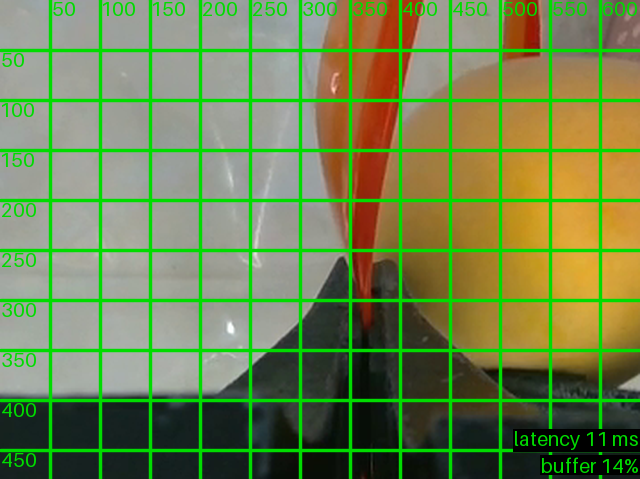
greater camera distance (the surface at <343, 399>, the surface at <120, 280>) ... The surface at <120, 280>
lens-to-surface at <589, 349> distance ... 134 mm
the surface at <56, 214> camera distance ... 346 mm
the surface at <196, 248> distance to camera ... 357 mm
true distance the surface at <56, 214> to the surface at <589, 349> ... 281 mm
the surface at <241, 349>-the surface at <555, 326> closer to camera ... The surface at <555, 326>
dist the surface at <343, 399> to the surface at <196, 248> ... 282 mm
